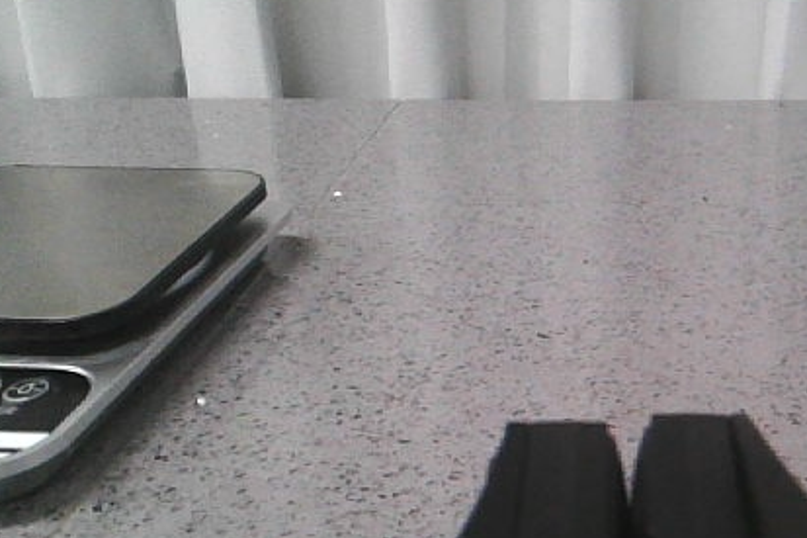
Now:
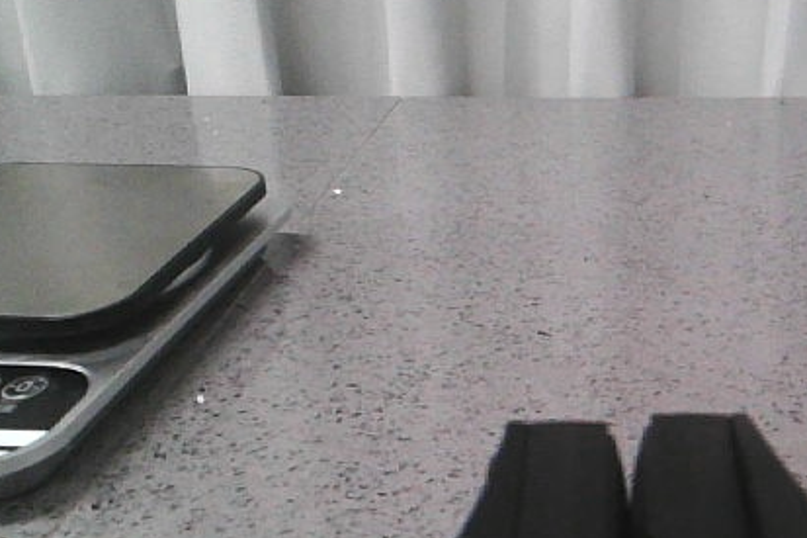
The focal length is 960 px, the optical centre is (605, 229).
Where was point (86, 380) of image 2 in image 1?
[88, 382]
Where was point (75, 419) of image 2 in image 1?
[76, 421]
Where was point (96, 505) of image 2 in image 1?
[97, 507]
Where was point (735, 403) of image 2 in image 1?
[734, 405]
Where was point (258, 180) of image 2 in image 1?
[259, 183]
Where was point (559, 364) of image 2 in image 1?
[559, 367]
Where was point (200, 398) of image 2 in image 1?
[201, 400]
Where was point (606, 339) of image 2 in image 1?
[606, 341]
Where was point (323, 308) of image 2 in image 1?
[323, 310]
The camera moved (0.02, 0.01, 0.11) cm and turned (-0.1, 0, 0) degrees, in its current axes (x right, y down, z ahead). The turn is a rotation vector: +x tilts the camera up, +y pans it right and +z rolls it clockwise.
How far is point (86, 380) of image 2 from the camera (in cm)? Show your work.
Same point in image 1: (88, 382)
Lens distortion: small
With the camera's turn undone = (88, 382) rotated by (0.1, 0, 0) degrees = (88, 380)
Parallax in x = 88 − 86 = 2 px, too small to triangulate
Depth by eye ≈ 28.6 cm
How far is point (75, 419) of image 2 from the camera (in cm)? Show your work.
Same point in image 1: (76, 421)
Lens distortion: small
With the camera's turn undone = (76, 421) rotated by (0.1, 0, 0) degrees = (76, 419)
Parallax in x = 76 − 75 = 1 px, too small to triangulate
Depth by eye ≈ 26.8 cm
